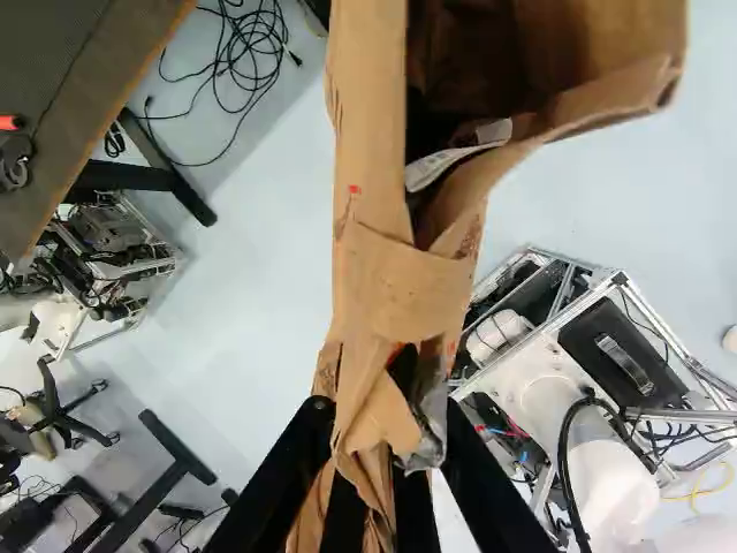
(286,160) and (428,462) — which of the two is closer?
(428,462)

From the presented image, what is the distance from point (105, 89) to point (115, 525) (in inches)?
71.63

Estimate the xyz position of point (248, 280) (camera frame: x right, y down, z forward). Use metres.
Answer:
(-0.609, -0.032, 1.273)

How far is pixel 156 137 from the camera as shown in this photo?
1.157m

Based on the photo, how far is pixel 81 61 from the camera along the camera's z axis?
485 mm

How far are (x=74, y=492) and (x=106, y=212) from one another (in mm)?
2259

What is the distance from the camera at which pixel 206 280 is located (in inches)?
51.47

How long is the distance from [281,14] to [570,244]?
135.2 centimetres

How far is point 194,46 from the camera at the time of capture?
1.034 metres

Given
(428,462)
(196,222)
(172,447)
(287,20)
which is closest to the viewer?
(428,462)

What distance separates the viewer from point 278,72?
1015mm

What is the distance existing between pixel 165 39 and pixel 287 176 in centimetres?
65.2

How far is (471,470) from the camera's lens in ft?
0.316

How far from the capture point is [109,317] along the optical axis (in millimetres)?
1194

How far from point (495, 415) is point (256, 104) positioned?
1357 millimetres

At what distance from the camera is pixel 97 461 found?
6.000 ft

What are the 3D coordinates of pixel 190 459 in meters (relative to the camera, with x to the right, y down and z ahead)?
(-1.130, 1.027, 1.620)

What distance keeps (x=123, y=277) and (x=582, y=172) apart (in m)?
1.644

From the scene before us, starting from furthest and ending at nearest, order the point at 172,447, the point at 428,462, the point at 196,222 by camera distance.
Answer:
1. the point at 172,447
2. the point at 196,222
3. the point at 428,462

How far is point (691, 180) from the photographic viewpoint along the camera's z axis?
0.915m

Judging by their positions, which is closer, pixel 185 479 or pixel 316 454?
pixel 316 454

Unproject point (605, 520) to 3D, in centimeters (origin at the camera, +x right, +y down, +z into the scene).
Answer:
(30.0, 31.0, 35.2)

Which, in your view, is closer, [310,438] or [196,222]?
[310,438]
